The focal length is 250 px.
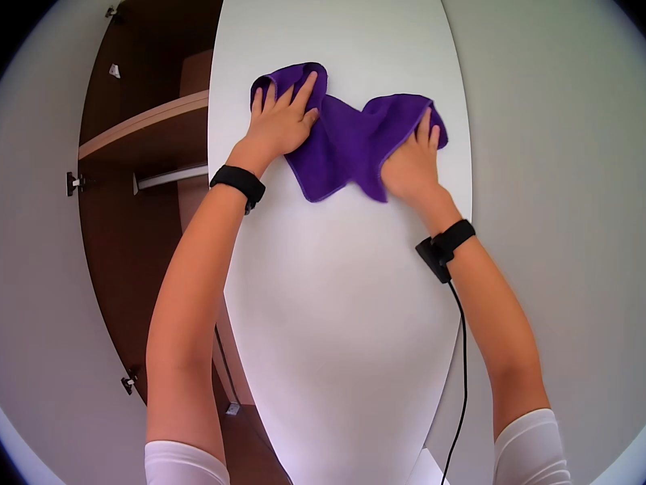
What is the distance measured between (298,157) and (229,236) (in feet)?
0.599

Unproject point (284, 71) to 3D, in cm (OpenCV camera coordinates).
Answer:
(-6.4, -27.2, 32.4)

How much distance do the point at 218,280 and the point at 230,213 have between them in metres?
0.067

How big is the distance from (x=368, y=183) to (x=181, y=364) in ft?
1.047

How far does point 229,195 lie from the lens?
0.240 metres

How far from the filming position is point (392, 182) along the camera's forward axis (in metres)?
0.324

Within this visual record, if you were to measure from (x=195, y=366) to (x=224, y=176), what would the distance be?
0.194 metres

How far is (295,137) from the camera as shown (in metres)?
0.308

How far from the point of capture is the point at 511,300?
229mm

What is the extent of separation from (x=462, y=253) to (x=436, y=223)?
0.164ft

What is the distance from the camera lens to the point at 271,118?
32.1cm

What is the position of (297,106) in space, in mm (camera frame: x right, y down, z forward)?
(-40, -204, 331)

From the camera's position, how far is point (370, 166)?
0.342 metres

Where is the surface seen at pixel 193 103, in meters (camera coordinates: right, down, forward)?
(-0.238, -0.258, 0.357)

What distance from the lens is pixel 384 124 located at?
0.324m

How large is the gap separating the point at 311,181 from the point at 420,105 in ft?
0.698

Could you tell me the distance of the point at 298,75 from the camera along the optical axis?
0.324 metres

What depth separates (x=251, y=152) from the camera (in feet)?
0.888
